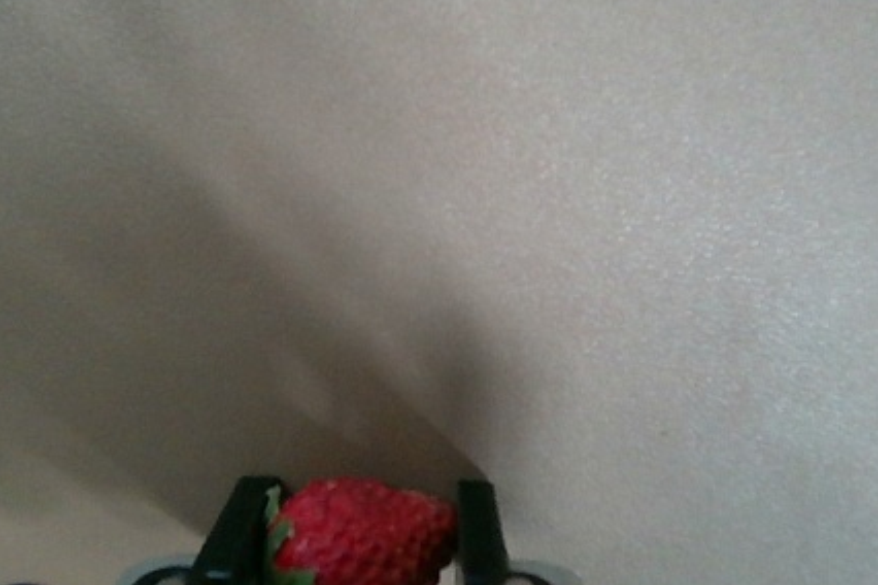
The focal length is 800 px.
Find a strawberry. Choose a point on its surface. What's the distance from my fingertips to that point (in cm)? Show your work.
Where the fingertips would meet: pixel (364, 555), depth ~ 16.4 cm
Strawberry: pixel (359, 548), depth ~ 13.5 cm
Forward = object depth - fingertip depth = 13.5 - 16.4 = -2.9 cm
Right of the fingertips ~ 0.1 cm
Down from the fingertips ~ -1.2 cm
Total distance = sqrt(forward**2 + right**2 + down**2) = sqrt((-2.9)**2 + 0.1**2 + (-1.2)**2) = 3.1 cm
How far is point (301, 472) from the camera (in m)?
0.147
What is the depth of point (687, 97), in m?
0.130
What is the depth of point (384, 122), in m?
0.132
